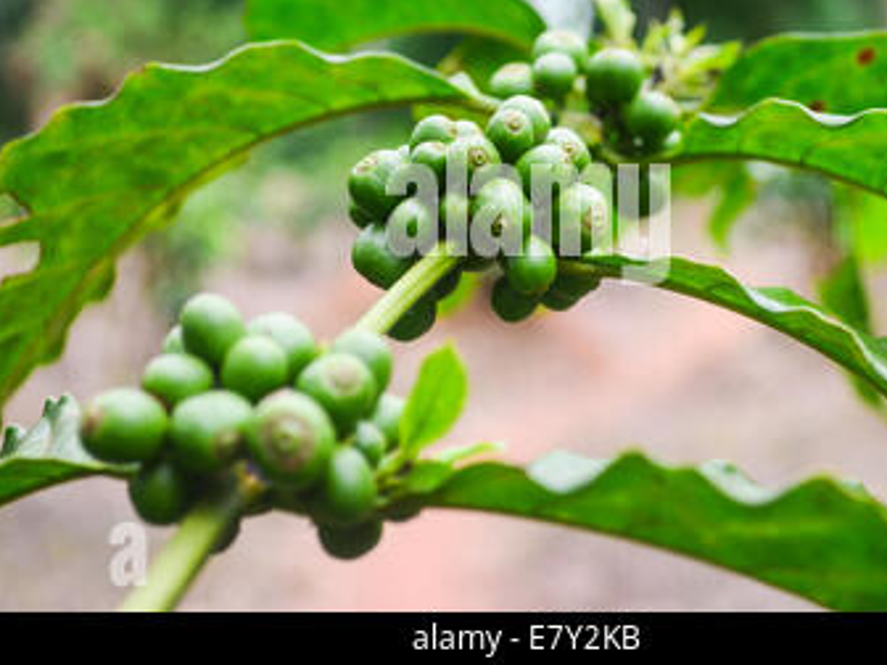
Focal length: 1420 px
How far into the scene is the green coffee cherry @ (291, 439), counting from the camera? 17.8 cm
The cluster of green coffee berry @ (257, 420) and the green coffee cherry @ (291, 439): distance? 0.6 cm
Depth to the cluster of green coffee berry @ (257, 420), please. 18.1 cm
Need the farther of the surface at (141, 476) and the surface at (861, 170) from the camera. The surface at (861, 170)
